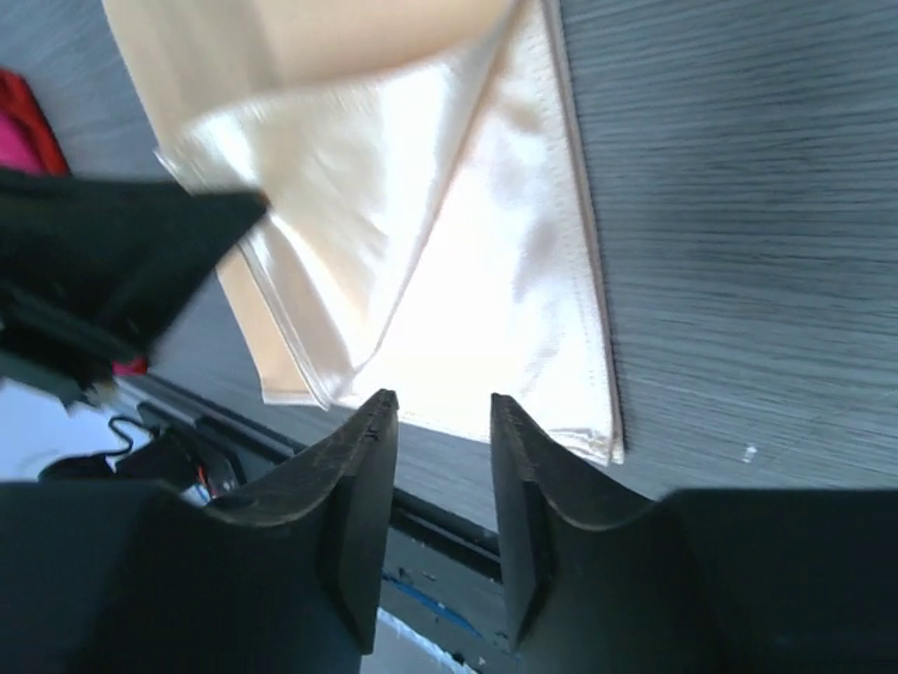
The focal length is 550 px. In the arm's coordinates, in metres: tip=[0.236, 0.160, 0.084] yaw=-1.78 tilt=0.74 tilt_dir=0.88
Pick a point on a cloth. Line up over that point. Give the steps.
Cloth: at (418, 263)
Spot straight below the gripper: (567, 306)
Error right in the image ≈ -0.072 m
Error up in the image ≈ -0.004 m
Image right, in the arm's axes = (cos(yaw), sin(yaw)) = (cos(-1.78), sin(-1.78)) = (-0.208, -0.978)
Image up, in the arm's axes = (-sin(yaw), cos(yaw)) = (0.978, -0.208)
Move = error right * image right + error up * image up = -0.072 * (-0.208, -0.978) + (-0.004) * (0.978, -0.208) = (0.011, 0.071) m
New position = tip + move = (0.236, 0.160) + (0.011, 0.071) = (0.247, 0.231) m
Distance to move = sqrt(0.011^2 + 0.071^2) = 0.072 m
Already lined up (within 0.02 m)? 0.072 >= 0.02, so no
